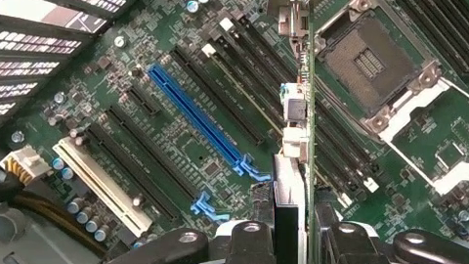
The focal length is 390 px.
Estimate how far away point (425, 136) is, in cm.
28.2
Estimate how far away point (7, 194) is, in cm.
22.0
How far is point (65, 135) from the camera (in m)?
0.27
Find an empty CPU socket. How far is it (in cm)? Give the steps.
Pixel: (373, 58)
Edge pixels: (340, 30), (396, 94)
Size in pixels = √((396 - 340)² + (94 - 30)²) = 85 px
Physical size ≈ 6.1 cm
Depth = focal length · physical size / size in pixels = 390 · 6.1 / 85 = 28.0 cm
